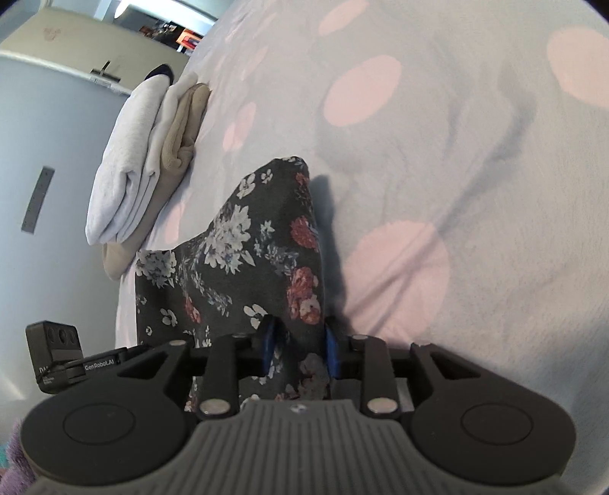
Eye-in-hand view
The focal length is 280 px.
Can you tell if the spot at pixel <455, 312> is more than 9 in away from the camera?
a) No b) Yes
a

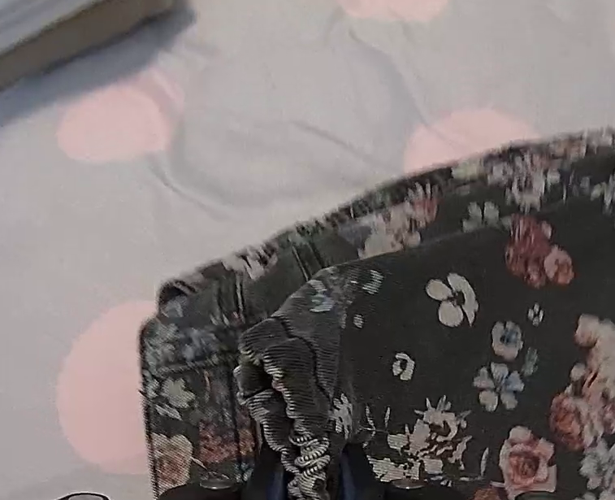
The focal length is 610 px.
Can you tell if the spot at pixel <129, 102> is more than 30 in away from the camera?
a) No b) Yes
a

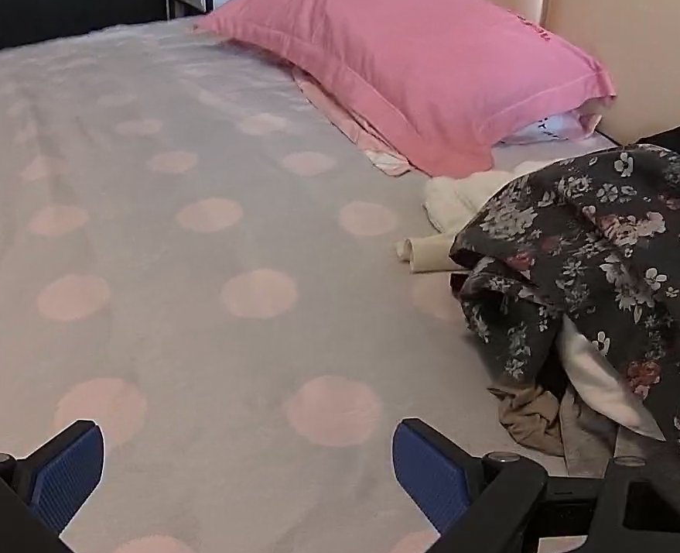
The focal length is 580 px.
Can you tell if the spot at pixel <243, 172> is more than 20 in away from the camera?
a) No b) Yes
b

